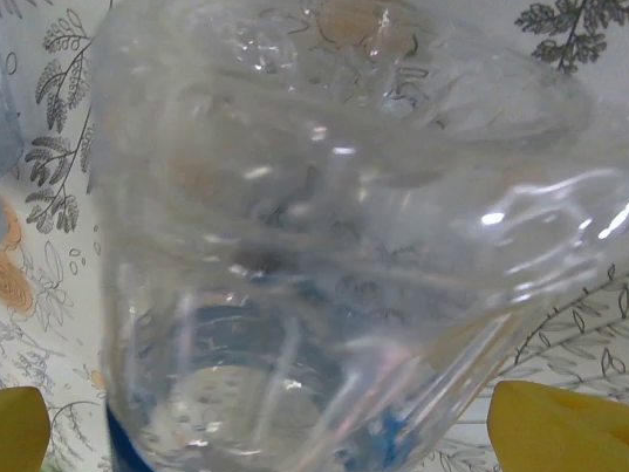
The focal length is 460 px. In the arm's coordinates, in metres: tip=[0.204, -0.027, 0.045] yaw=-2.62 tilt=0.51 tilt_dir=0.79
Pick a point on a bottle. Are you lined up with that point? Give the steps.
Bottle: at (347, 189)
Where the gripper would land: (298, 359)
Error right in the picture: about 0.002 m
Error up in the picture: about 0.036 m
Picture right, in the arm's axes = (cos(yaw), sin(yaw)) = (cos(-2.62), sin(-2.62)) = (-0.867, -0.498)
Picture up, in the arm's axes = (-sin(yaw), cos(yaw)) = (0.498, -0.867)
Move = error right * picture right + error up * picture up = 0.002 * (-0.867, -0.498) + 0.036 * (0.498, -0.867) = (0.016, -0.032) m
Target = tip + move = (0.204, -0.027) + (0.016, -0.032) = (0.220, -0.059) m
Distance to move = sqrt(0.016^2 + (-0.032)^2) = 0.036 m
Lined up (within 0.02 m)? 0.036 >= 0.02, so no
